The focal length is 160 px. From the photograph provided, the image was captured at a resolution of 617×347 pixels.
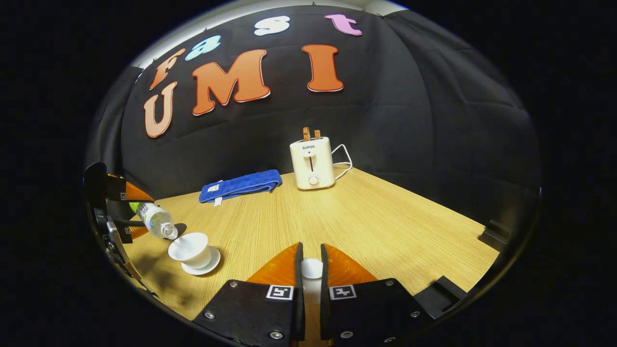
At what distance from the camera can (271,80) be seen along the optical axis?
20.69 inches

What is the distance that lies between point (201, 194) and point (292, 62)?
76.6 cm

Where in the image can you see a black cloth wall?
(424,125)

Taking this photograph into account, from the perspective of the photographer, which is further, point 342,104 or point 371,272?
point 342,104

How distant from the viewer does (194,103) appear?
19.16 inches

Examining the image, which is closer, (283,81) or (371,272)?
(371,272)

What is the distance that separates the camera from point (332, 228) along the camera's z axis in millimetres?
265

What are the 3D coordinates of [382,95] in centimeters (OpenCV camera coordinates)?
(34.8, -44.7, 57.4)

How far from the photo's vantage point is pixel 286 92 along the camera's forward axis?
0.561m

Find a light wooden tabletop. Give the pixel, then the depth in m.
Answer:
(366, 217), 0.280 m

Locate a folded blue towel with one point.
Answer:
[241,185]

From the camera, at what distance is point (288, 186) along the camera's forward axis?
0.560m

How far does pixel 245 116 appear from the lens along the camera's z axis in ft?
1.899

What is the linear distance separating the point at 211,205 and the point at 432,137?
38.85 inches

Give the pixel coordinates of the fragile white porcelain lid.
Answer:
(311, 269)

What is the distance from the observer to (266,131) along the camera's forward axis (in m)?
0.624

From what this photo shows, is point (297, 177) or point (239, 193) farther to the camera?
point (239, 193)

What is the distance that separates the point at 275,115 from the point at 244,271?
0.630 metres

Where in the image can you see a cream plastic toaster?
(311, 163)

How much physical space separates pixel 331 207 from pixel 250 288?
11.95 inches

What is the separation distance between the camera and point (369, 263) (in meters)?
0.162

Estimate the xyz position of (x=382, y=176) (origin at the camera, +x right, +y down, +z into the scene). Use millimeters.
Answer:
(372, -12, 722)
